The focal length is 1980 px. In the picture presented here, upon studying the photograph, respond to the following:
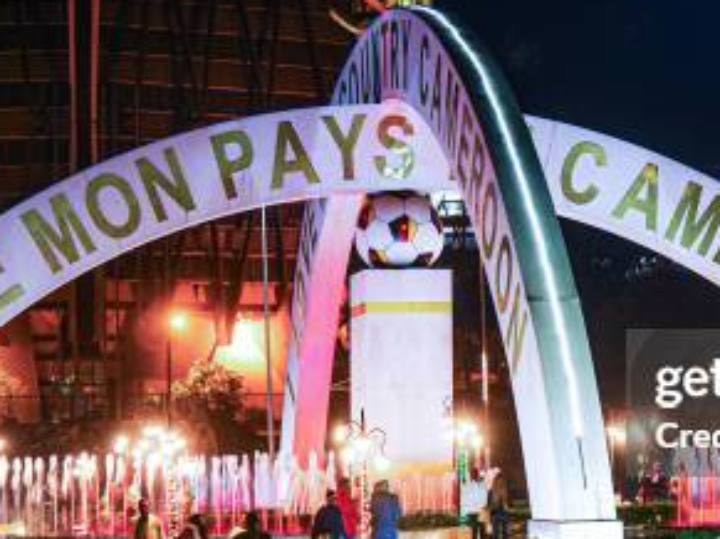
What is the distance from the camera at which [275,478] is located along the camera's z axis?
41131 millimetres

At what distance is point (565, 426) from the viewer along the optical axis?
2439 centimetres

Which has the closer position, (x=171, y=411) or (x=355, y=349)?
(x=355, y=349)

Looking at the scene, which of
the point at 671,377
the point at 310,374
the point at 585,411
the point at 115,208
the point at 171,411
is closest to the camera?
the point at 585,411

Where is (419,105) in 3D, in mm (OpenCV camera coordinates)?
(963, -2673, 32088)

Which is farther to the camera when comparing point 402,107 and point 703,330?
point 703,330

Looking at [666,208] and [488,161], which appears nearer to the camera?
[488,161]

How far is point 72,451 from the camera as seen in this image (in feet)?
195

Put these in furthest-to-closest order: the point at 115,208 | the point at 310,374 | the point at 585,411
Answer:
the point at 310,374 > the point at 115,208 > the point at 585,411

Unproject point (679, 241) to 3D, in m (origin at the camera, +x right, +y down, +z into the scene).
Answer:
(5.56, -0.49, 34.21)

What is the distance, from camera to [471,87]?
92.9ft

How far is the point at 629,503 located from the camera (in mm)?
40847

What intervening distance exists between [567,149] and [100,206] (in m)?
8.08

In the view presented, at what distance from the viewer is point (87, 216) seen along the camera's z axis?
3367cm

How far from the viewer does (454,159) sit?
1175 inches

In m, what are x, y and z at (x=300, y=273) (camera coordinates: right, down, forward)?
(-1.25, 0.08, 41.84)

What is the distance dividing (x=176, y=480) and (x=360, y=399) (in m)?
3.72

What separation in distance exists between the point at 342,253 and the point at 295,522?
19.0 ft

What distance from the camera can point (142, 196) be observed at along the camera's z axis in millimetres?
33829

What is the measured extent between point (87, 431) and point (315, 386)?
2203 cm

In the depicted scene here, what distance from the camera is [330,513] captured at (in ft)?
87.4

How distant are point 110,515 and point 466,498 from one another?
9.69m

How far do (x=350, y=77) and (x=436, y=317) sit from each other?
16.6 ft
